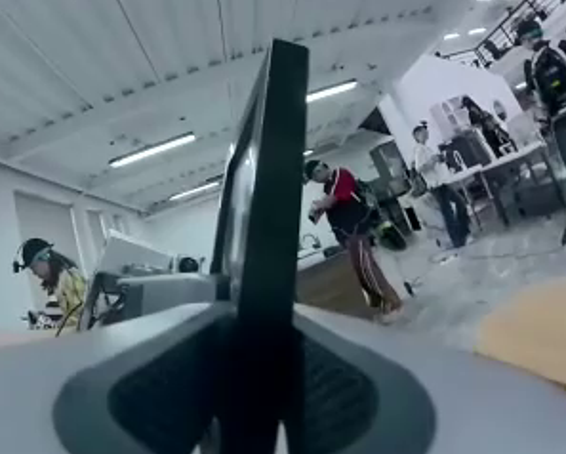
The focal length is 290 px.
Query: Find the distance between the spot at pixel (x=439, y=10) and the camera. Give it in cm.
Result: Approximately 295.1 cm
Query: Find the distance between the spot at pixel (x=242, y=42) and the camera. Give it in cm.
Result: Approximately 249.3 cm
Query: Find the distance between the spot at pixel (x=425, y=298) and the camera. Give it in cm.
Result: Approximately 261.7 cm
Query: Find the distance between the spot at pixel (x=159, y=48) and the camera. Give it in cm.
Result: Approximately 210.1 cm
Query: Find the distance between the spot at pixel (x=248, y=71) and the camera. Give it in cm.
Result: Approximately 279.8 cm
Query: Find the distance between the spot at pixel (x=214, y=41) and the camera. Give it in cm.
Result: Approximately 230.8 cm
